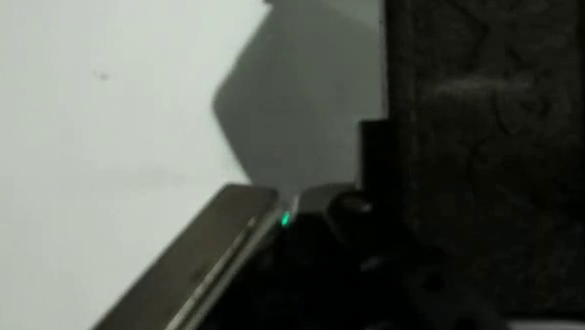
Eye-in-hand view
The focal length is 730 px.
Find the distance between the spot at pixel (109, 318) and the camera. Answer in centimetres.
It's roughly 10.0 cm from the lens.
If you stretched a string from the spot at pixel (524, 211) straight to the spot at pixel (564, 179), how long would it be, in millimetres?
About 11 mm.
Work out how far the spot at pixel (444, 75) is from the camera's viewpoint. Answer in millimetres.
Its depth is about 149 mm.
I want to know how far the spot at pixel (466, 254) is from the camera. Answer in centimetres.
The depth is 14.9 cm.
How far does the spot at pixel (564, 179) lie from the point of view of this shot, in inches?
Roughly 5.8 in.
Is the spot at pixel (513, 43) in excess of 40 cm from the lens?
no
